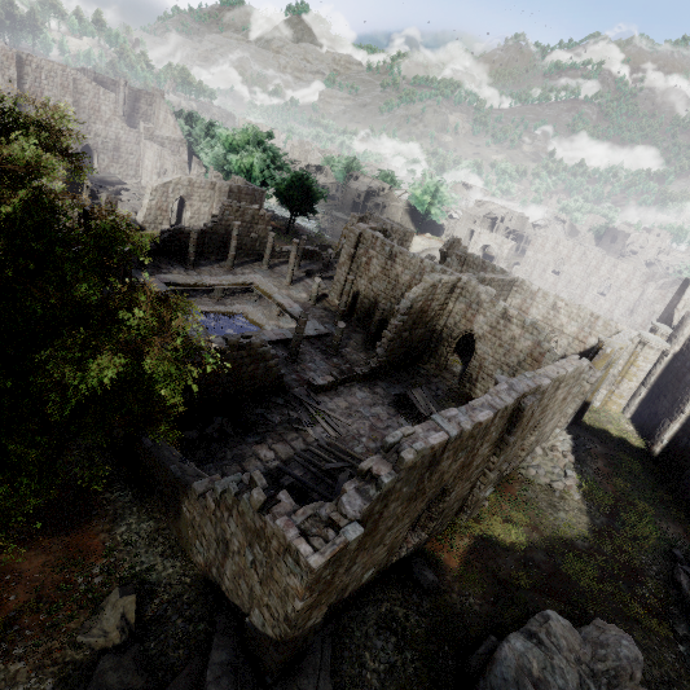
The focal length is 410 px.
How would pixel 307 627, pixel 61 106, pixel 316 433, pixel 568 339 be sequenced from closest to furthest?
pixel 307 627 → pixel 316 433 → pixel 61 106 → pixel 568 339

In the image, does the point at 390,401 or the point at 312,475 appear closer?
the point at 312,475

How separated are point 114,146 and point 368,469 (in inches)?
2466

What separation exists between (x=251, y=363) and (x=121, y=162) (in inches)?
2085

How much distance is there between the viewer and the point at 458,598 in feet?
46.4

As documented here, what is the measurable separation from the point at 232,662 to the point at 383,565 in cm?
494

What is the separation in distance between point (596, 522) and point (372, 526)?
579 inches

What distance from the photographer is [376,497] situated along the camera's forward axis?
9.36 m

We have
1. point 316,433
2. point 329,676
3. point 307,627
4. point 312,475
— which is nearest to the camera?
point 307,627

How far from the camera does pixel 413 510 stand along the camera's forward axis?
485 inches

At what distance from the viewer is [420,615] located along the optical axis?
13310mm

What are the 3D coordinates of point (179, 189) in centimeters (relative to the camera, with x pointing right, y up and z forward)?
(-1705, 1612, 4419)

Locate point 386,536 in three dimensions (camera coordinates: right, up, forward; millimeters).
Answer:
(1214, -5457, 11765)

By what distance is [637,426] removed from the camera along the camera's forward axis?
2870 cm

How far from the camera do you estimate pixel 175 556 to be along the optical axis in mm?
13657

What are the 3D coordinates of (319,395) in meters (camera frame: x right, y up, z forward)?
(-1.35, -2.80, 22.98)

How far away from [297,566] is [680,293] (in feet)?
137

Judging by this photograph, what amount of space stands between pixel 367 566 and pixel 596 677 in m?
6.72

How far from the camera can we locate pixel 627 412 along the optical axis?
98.3 ft

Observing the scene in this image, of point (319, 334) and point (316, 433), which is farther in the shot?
point (319, 334)

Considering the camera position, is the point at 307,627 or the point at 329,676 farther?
the point at 329,676

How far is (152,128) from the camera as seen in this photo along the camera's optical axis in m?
57.5

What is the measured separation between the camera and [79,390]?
7786 millimetres
